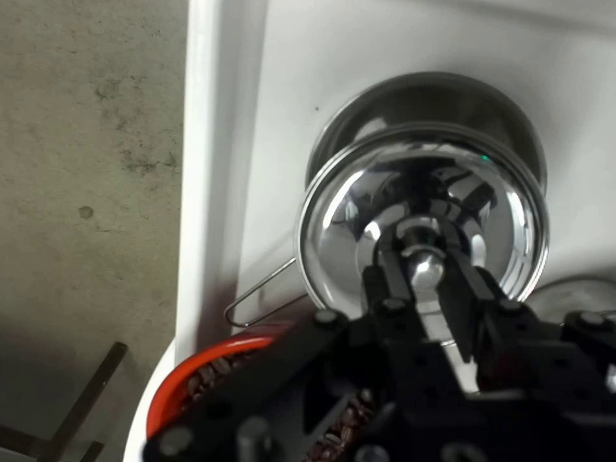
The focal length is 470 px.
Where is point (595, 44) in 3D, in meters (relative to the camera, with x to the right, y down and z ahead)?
(0.113, -0.073, 0.179)

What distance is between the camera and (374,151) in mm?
170

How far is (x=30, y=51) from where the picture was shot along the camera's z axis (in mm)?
1008

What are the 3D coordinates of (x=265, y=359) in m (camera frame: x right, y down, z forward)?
(-0.009, 0.029, 0.106)

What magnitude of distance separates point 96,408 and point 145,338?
0.349 meters

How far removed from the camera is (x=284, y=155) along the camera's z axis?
220mm

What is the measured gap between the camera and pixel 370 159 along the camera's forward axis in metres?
0.170

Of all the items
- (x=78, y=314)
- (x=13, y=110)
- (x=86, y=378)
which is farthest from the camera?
(x=86, y=378)

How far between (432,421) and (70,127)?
115.2cm

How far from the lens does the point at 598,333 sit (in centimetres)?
11.2

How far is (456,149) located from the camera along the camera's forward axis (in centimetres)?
16.6

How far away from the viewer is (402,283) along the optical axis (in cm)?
14.3

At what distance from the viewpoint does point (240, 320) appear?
26.3cm

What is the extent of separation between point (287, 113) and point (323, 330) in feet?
0.407

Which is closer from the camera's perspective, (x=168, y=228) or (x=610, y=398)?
(x=610, y=398)

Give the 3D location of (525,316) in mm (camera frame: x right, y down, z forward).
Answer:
(58, 23, 122)

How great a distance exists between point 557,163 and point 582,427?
6.09 inches

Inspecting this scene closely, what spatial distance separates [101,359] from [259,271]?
1291 mm

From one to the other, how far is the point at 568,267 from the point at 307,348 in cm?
17.0

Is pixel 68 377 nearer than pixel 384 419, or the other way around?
pixel 384 419

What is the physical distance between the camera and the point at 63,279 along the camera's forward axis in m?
1.256

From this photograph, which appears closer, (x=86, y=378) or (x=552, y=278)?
(x=552, y=278)

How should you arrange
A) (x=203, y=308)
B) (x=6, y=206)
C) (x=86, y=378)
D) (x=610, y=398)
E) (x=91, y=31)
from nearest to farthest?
(x=610, y=398) < (x=203, y=308) < (x=91, y=31) < (x=6, y=206) < (x=86, y=378)
